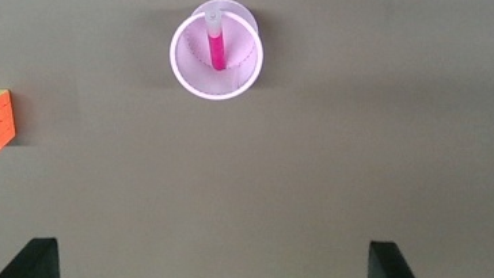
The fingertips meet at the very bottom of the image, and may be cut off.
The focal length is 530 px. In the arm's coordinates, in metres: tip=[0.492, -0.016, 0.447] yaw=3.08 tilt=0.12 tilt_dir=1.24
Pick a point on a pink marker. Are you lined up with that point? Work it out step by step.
Pink marker: at (213, 15)
Spot straight below the gripper: (249, 51)
Gap right in the picture ~ -0.030 m
Gap up in the picture ~ 0.048 m
Picture right, in the arm's axes = (cos(yaw), sin(yaw)) = (cos(3.08), sin(3.08)) = (-0.998, 0.062)
Picture up, in the arm's axes = (-sin(yaw), cos(yaw)) = (-0.062, -0.998)
Move = gap right * picture right + gap up * picture up = -0.030 * (-0.998, 0.062) + 0.048 * (-0.062, -0.998) = (0.027, -0.050) m
Target = tip + move = (0.492, -0.016) + (0.027, -0.050) = (0.519, -0.066) m
Length of the move = sqrt(0.027**2 + (-0.050)**2) = 0.057 m
Lined up (within 0.02 m)? 0.057 >= 0.02, so no
